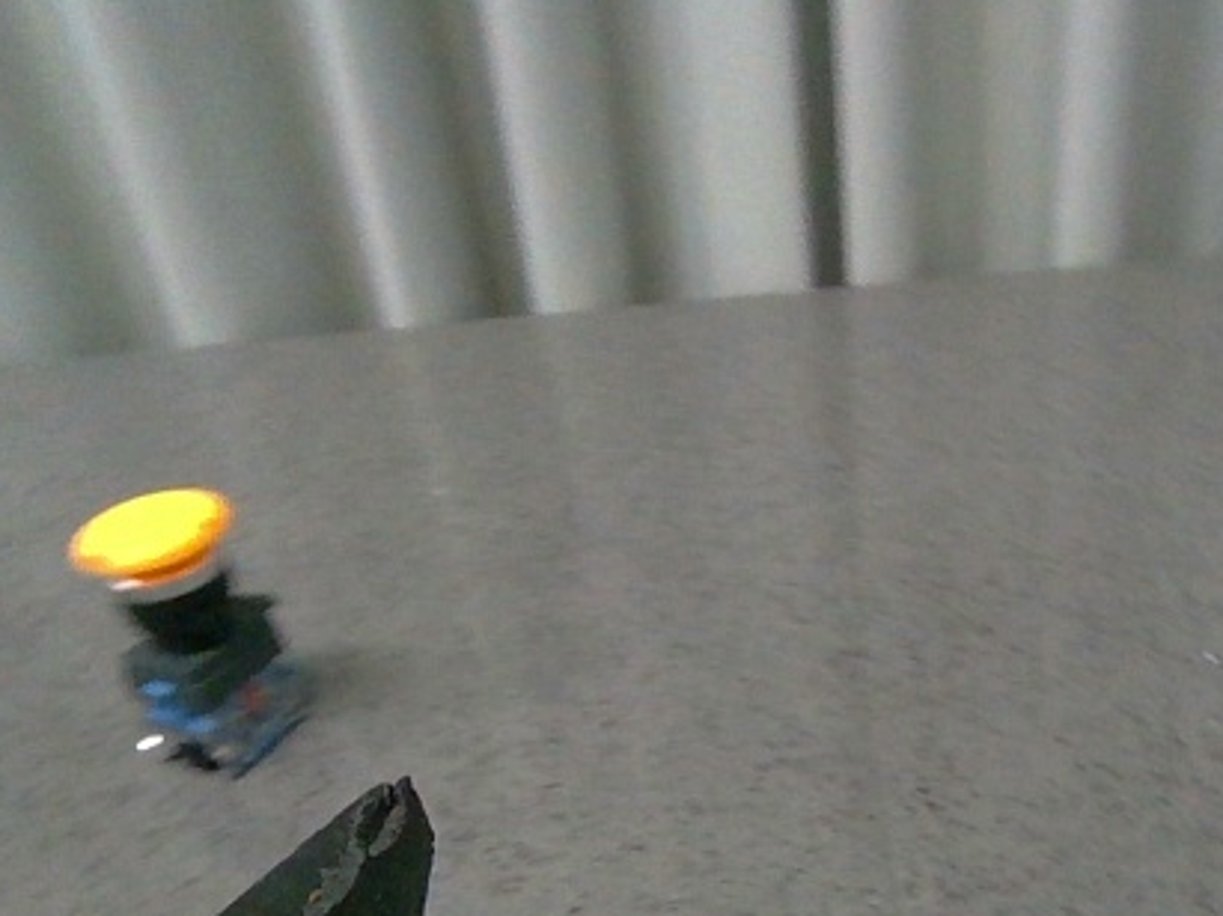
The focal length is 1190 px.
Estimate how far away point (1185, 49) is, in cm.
63.1
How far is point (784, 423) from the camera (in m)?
0.514
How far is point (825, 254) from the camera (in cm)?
67.2
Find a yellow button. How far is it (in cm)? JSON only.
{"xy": [150, 539], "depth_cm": 30.6}
